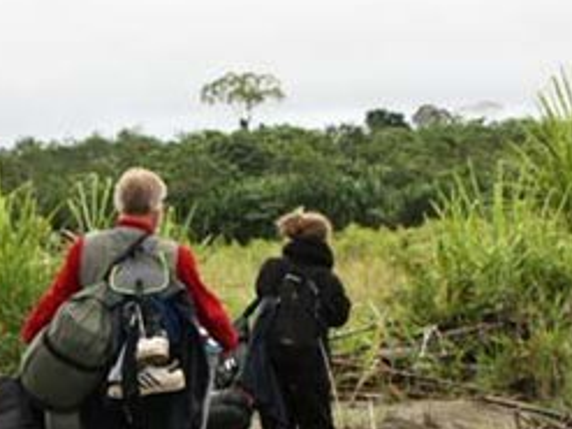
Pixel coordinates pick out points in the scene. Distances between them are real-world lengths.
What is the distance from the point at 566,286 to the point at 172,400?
6095mm

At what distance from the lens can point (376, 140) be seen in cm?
4584

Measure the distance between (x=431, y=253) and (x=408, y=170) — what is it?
2792 centimetres

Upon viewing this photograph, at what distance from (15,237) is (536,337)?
3777mm

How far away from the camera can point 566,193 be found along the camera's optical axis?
40.2 feet

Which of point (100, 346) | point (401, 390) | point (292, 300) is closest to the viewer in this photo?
point (100, 346)

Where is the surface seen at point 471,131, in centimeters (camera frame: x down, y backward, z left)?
(-260, -4333, -580)

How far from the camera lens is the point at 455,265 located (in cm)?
1087

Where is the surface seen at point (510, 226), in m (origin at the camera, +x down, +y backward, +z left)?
(0.09, -11.22, -1.83)

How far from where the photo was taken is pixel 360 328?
34.1ft

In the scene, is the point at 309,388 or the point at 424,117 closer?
the point at 309,388

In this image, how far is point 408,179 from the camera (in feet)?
125

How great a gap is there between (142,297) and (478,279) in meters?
5.76

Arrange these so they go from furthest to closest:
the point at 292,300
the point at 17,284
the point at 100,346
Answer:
the point at 17,284, the point at 292,300, the point at 100,346

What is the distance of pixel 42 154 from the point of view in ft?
126

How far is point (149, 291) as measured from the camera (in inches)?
212

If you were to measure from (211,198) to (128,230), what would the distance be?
2943 cm

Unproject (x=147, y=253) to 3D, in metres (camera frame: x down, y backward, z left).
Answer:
(0.16, -5.47, 0.55)

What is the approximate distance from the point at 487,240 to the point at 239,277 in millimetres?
4715

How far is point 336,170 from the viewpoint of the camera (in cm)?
3898

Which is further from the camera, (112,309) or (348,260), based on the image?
(348,260)

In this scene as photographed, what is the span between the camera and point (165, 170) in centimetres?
3811
